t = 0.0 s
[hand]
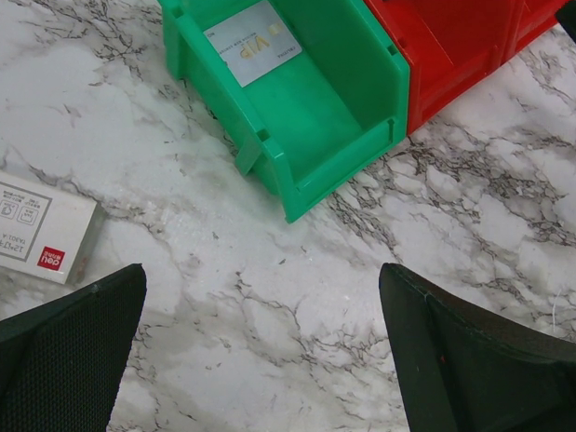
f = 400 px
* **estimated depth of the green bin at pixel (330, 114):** 341 mm
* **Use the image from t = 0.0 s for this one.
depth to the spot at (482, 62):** 342 mm
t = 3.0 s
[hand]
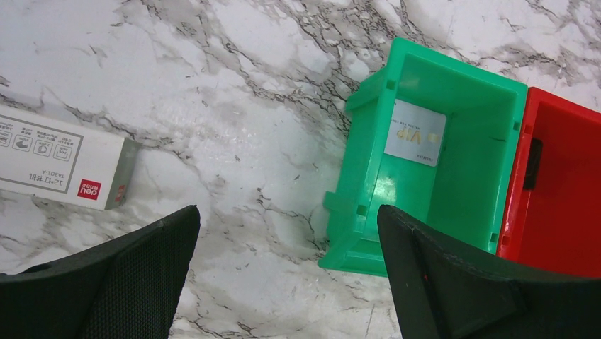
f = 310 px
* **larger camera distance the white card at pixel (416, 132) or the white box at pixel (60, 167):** the white card
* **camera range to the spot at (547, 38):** 341 mm
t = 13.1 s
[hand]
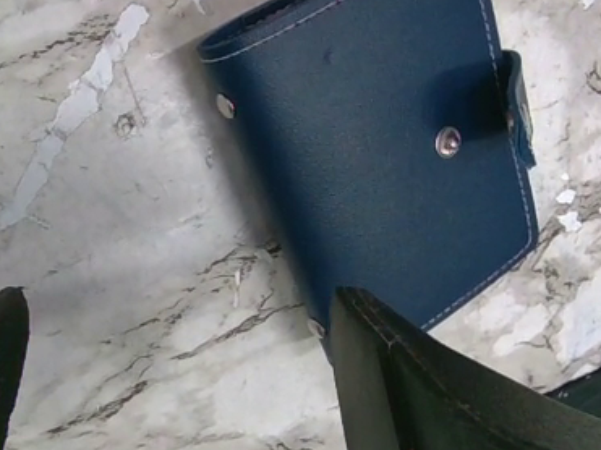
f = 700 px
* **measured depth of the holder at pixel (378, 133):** 186 mm
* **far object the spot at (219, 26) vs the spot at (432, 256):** the spot at (432, 256)
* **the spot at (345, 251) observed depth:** 192 mm
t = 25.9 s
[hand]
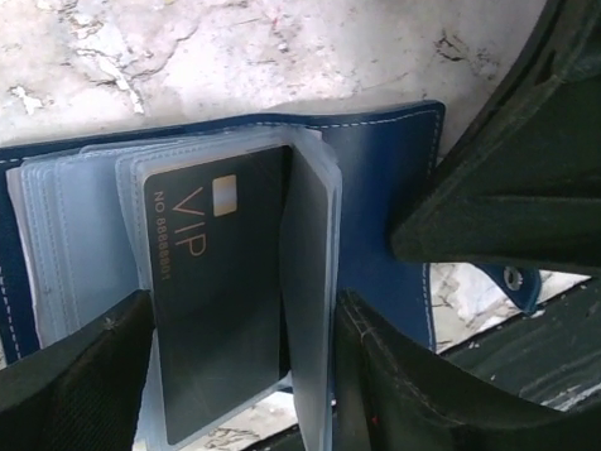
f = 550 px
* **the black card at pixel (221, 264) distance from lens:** 159 mm
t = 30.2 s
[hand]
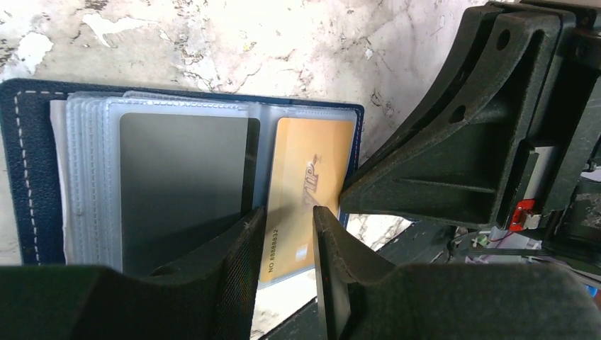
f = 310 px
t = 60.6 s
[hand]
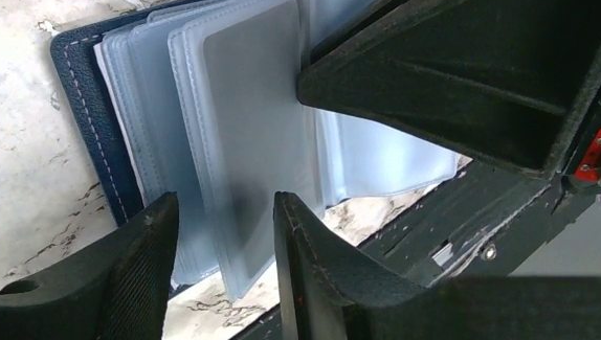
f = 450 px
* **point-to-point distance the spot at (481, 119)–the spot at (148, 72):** 99 mm
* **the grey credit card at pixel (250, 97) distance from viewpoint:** 143 mm
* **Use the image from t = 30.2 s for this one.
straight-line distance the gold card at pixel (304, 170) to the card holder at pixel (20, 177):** 109 mm
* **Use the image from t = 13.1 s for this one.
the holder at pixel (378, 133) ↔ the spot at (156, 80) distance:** 59 mm
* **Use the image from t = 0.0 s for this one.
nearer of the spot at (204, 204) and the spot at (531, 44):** the spot at (204, 204)
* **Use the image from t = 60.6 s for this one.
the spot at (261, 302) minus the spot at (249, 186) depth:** 58 mm
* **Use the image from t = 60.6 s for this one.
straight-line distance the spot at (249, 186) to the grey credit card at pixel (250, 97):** 30 mm
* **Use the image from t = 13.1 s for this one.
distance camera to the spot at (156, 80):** 172 mm
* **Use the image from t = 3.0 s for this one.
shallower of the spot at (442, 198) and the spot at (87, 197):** the spot at (87, 197)
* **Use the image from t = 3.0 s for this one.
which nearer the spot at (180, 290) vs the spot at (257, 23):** the spot at (180, 290)
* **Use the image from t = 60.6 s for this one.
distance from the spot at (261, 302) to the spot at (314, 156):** 75 mm
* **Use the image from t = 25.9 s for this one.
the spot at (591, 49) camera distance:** 129 mm
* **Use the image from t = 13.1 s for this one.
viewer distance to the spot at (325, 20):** 168 mm
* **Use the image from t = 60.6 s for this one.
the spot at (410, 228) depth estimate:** 261 mm
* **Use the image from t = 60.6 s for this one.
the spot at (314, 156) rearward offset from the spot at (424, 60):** 53 mm
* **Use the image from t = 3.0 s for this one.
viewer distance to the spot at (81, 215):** 240 mm
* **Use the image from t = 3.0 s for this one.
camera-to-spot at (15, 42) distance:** 230 mm
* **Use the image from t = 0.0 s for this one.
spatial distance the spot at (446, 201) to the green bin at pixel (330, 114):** 129 mm
